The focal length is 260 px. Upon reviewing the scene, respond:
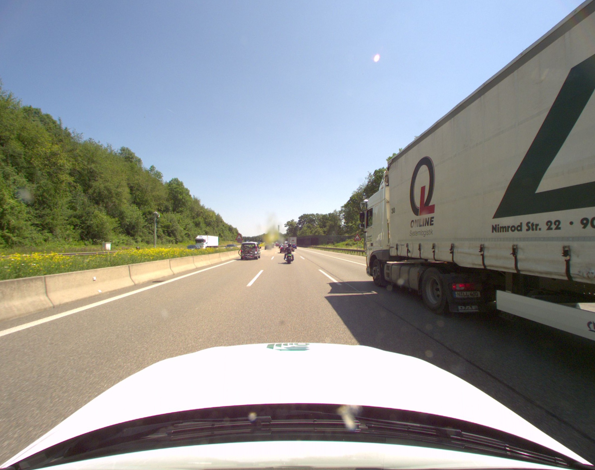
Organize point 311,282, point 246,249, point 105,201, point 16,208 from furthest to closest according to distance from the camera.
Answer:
point 105,201, point 16,208, point 246,249, point 311,282

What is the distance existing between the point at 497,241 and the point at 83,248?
1717 inches

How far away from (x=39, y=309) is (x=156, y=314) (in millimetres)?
2835

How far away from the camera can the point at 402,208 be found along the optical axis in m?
7.36

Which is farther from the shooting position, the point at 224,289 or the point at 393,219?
the point at 224,289

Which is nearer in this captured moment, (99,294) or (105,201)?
(99,294)

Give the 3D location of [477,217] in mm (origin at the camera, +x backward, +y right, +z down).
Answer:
(-4507, 2946, -276)

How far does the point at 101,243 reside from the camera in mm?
44036

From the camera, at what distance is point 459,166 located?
4.99 m

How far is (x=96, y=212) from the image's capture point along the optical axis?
43.8 metres

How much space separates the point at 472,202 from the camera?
15.3 feet

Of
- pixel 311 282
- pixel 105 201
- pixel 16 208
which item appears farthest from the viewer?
pixel 105 201

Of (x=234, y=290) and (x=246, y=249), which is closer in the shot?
(x=234, y=290)

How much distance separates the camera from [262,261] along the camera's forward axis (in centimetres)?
2402

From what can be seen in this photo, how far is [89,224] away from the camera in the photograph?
140 feet

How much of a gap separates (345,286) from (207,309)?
16.9 feet

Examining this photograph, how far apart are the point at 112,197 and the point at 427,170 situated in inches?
2439

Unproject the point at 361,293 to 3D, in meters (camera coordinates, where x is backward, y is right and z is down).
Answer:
(-8.29, 1.98, 1.81)

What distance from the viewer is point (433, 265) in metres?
6.77

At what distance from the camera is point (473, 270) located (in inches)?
208

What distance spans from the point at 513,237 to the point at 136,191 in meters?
86.4

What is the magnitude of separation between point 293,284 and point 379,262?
325 centimetres

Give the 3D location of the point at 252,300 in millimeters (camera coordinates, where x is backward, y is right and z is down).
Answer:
(-7145, -1258, 1793)
